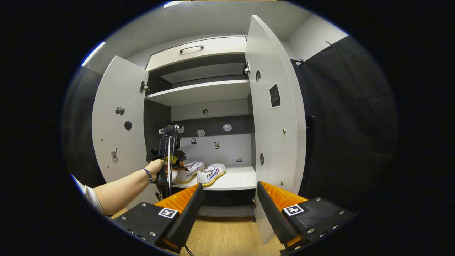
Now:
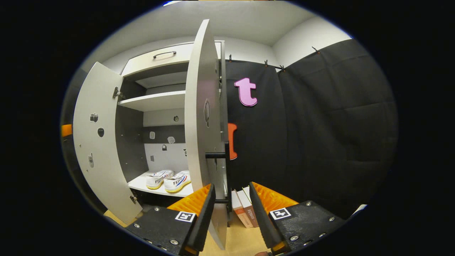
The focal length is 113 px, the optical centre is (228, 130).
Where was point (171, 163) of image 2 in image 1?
[202, 156]
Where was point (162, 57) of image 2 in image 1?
[189, 51]
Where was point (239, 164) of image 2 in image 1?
hidden
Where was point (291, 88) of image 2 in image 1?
[313, 80]
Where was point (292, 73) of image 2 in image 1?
[312, 66]
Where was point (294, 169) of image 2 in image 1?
[319, 162]
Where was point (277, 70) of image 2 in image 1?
[297, 64]
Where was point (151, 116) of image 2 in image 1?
[179, 110]
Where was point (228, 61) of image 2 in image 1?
hidden
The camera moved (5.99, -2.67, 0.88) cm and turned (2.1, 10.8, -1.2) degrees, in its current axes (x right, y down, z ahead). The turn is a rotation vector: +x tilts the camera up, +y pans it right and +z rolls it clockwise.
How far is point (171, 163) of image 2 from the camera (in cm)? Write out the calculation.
Same point in image 1: (202, 156)
Lens distortion: too large to triangulate
Estimated depth ≈ 62.9 cm
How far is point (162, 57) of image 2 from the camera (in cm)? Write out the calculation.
Same point in image 1: (189, 51)
Lens distortion: too large to triangulate
Estimated depth ≈ 33.1 cm
